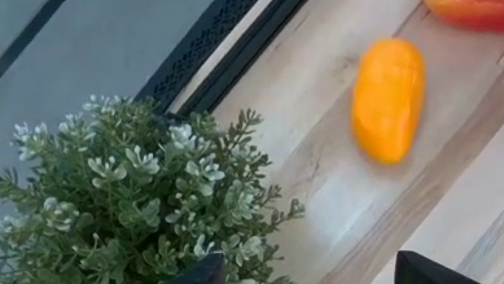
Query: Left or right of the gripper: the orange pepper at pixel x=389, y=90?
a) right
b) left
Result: a)
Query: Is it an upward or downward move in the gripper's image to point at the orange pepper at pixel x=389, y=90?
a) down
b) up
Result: b)
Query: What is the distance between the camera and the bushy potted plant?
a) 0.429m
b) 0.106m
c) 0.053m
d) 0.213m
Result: d)
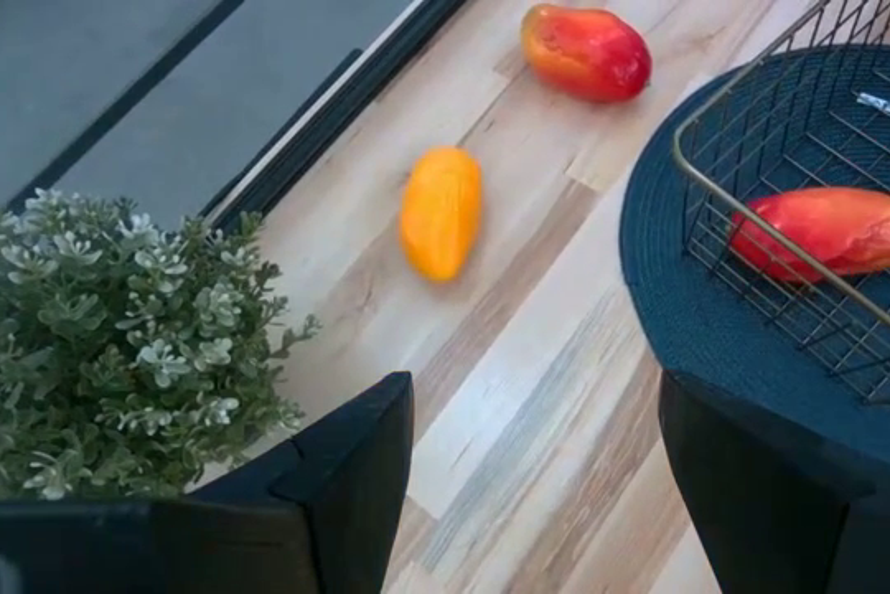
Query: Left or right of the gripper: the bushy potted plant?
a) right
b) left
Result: b)
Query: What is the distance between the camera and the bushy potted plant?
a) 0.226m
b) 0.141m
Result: a)
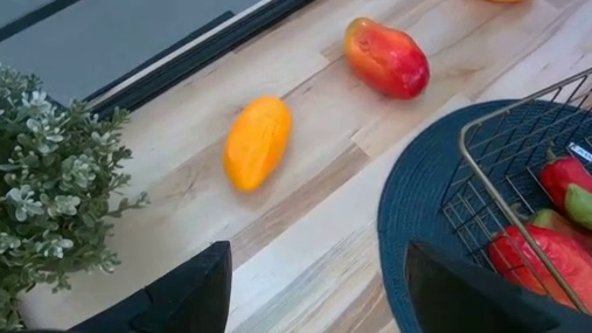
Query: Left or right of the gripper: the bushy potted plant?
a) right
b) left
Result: b)
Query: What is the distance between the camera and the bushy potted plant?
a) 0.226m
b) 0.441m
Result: a)
